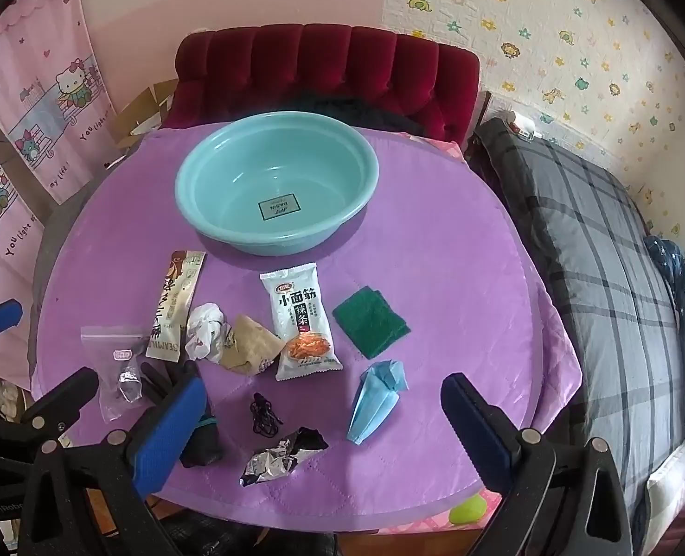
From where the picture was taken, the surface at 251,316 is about 335 millimetres away.
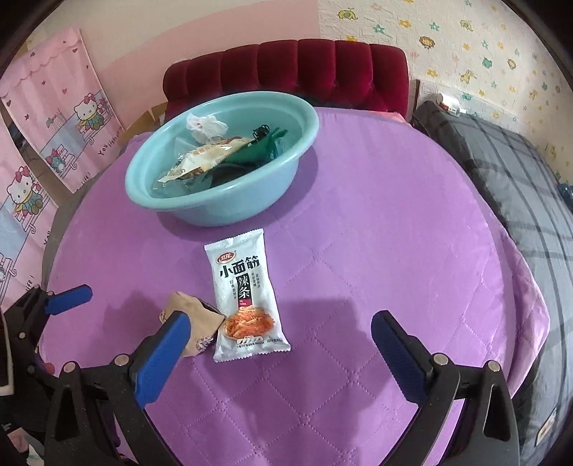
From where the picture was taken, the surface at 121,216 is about 323 millimetres away.
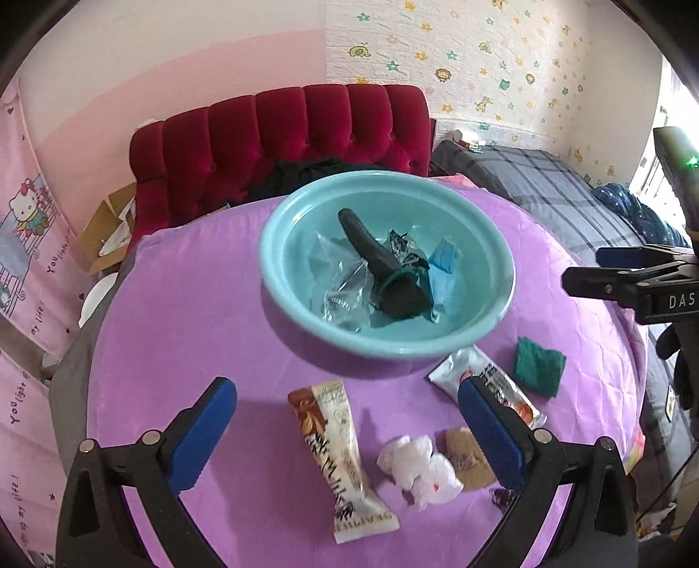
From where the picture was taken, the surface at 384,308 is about 293 millimetres away.
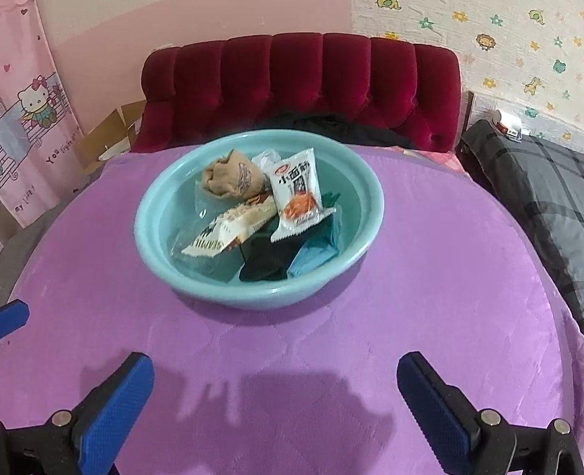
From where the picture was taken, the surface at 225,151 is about 394 millimetres away.
